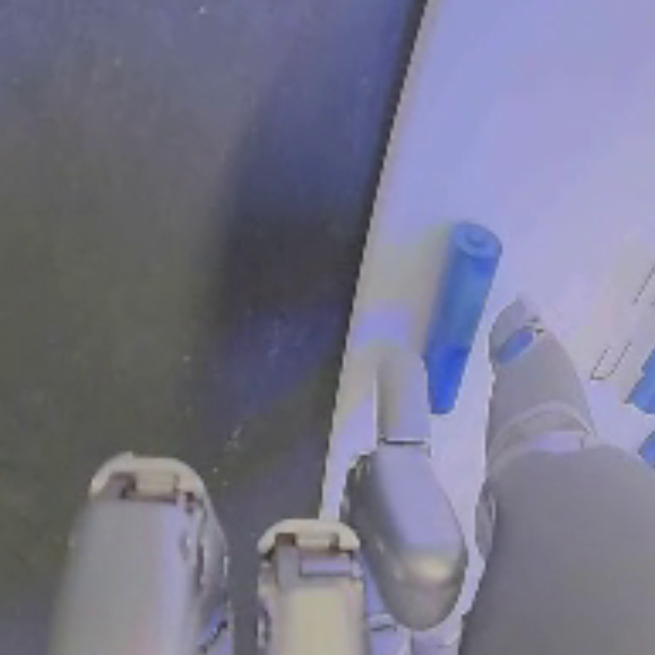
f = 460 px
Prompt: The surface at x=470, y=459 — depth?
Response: 20.0 centimetres.

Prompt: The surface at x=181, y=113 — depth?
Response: 8.7 centimetres.

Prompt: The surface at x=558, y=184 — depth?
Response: 12.5 centimetres.

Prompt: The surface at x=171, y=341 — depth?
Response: 11.4 centimetres.

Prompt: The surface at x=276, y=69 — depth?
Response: 9.0 centimetres.

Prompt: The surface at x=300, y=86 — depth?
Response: 9.3 centimetres.

